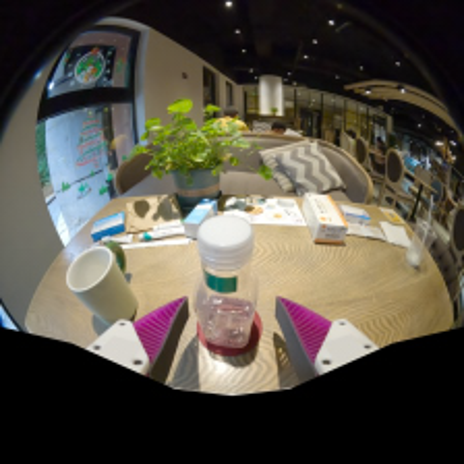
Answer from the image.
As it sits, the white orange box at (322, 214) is 5.0 centimetres tall.
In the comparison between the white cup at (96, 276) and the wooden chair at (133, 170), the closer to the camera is the white cup.
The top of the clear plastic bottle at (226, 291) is 16.6 centimetres above the tabletop.
